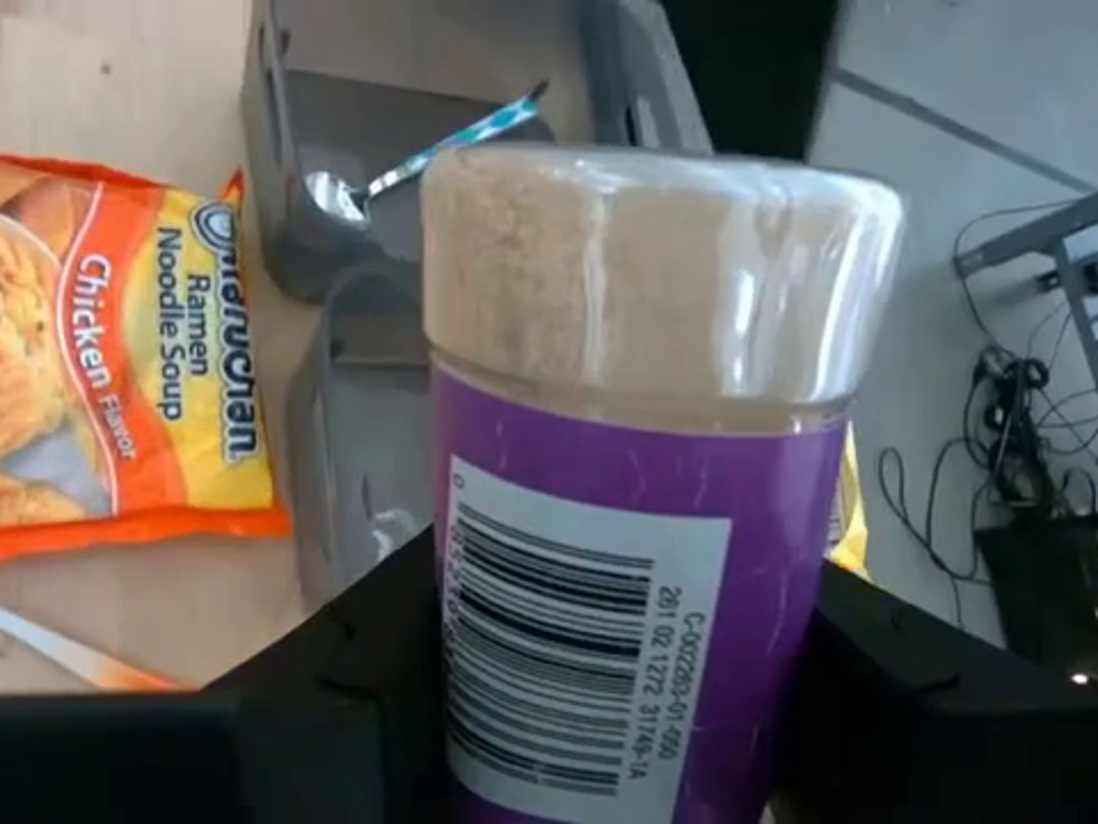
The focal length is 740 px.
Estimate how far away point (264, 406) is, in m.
0.30
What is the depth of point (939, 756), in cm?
5.5
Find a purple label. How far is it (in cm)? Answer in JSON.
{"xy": [634, 536], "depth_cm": 6.0}
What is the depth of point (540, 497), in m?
0.06
